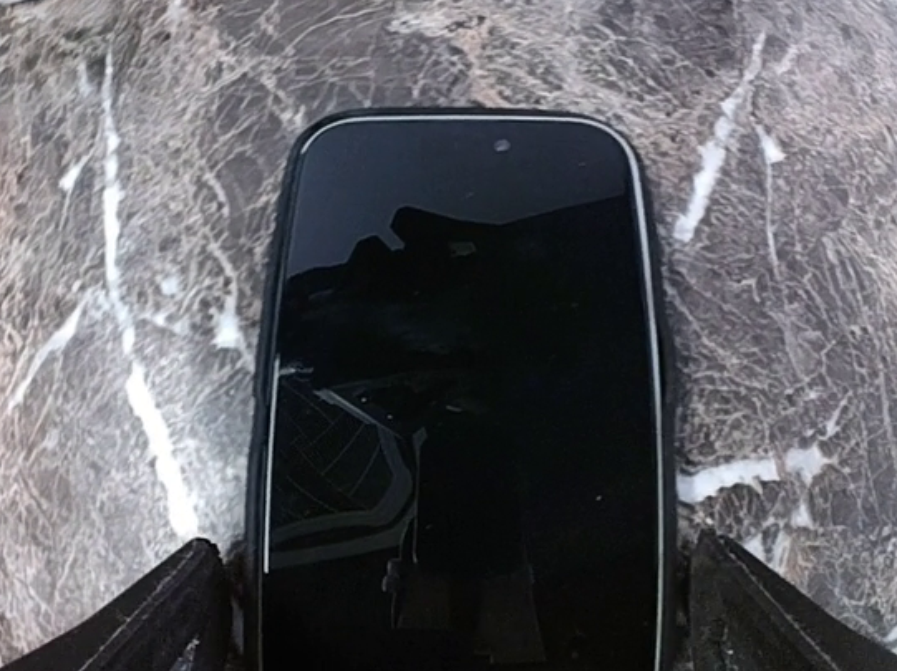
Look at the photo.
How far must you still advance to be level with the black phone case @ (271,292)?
~1.5 in
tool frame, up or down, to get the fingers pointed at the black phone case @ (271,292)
up
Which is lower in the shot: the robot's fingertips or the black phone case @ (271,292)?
the robot's fingertips
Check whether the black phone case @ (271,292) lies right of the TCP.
no
